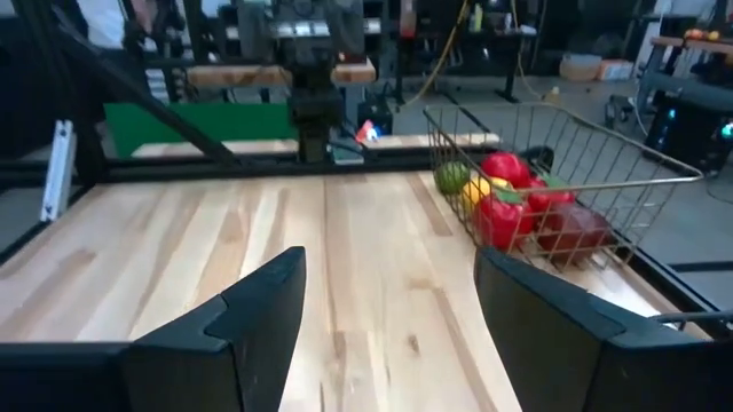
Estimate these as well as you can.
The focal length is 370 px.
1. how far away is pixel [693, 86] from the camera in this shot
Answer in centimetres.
approx. 269.2 cm
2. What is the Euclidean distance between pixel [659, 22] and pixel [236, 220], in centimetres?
approx. 432.9 cm
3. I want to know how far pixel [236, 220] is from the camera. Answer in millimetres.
approx. 518 mm
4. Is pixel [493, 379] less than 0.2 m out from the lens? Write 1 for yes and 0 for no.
0
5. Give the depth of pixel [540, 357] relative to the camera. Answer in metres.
approx. 0.076 m
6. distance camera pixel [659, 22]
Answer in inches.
approx. 131.4 in
